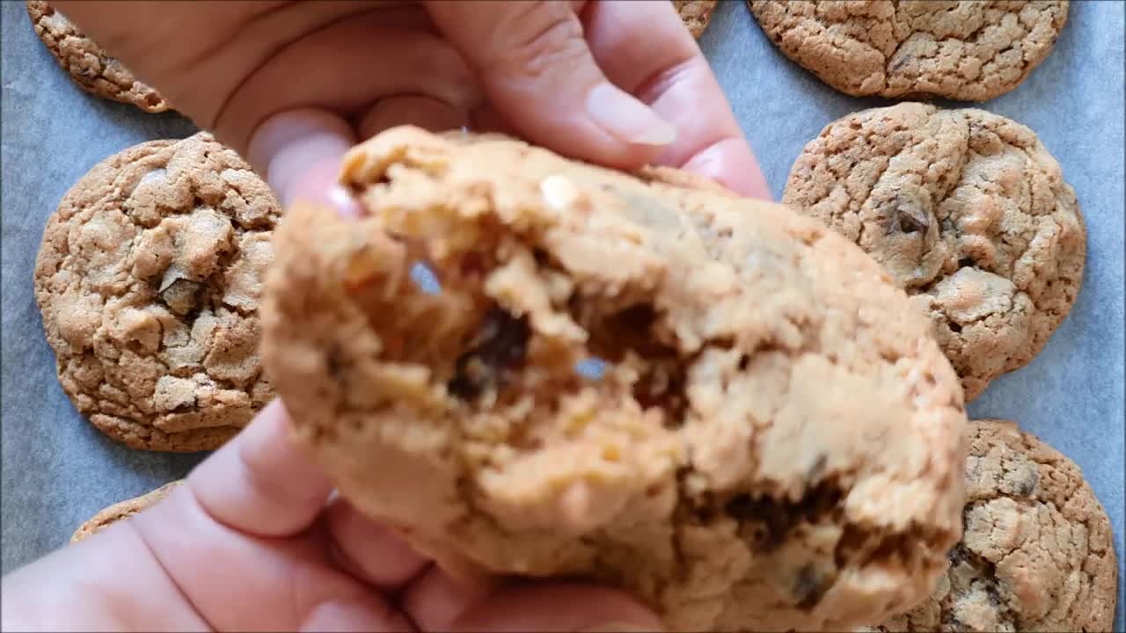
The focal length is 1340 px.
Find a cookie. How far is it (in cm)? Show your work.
Pixel: (616, 387)
Endpoints: (273, 268), (960, 505)
Size in pixels = √((960 − 273)² + (505 − 268)²) = 727 px
Real size ≈ 9.3 cm
Distance from the camera = focal length × real size / size in pixels = 1340 × 9.3 / 727 = 17.1 cm
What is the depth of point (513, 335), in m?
0.168
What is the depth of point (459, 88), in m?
0.232
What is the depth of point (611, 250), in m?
0.169
